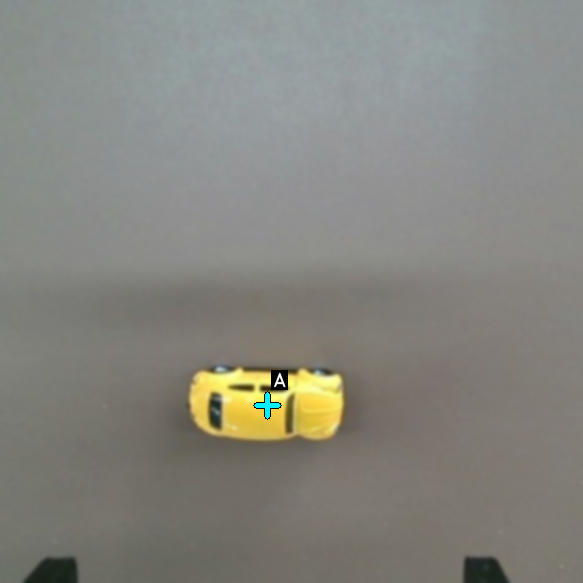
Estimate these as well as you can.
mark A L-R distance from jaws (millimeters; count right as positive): -20
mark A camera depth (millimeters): 416
